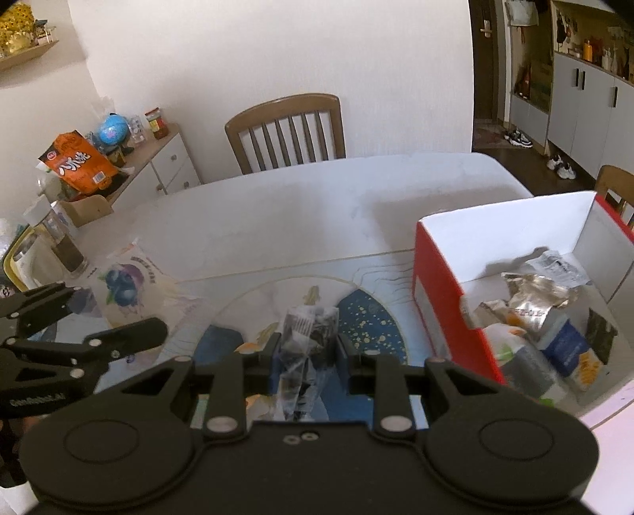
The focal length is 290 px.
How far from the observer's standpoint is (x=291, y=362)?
0.404 ft

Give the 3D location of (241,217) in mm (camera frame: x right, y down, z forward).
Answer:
(-122, -95, 512)

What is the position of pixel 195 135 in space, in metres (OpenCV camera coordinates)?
(-0.504, -0.598, 1.140)

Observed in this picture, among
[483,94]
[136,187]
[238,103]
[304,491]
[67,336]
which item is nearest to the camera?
[304,491]

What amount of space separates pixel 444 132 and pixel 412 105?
0.202 m

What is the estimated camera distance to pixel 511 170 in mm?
1753

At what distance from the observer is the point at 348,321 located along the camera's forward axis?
32.5 cm

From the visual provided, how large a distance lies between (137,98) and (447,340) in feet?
4.643

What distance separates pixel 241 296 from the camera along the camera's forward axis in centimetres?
38.5

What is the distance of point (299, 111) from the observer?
1029 mm

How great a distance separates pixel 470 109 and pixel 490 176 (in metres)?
0.843

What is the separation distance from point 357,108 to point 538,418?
4.079 ft

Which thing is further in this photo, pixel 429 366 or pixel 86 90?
pixel 86 90

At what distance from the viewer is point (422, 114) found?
1063 mm

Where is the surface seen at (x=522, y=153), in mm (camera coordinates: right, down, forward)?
(1818, -1004, 1900)

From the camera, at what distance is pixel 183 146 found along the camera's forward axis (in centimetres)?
112.9

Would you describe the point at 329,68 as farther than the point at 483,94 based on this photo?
No

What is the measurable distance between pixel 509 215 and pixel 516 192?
0.245 m

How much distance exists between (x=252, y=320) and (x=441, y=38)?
4.006 ft

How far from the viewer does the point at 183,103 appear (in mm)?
1026

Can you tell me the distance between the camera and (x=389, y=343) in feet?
0.975

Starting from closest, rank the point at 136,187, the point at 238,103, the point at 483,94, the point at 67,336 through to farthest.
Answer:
the point at 67,336
the point at 136,187
the point at 238,103
the point at 483,94

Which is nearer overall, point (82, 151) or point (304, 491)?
point (304, 491)
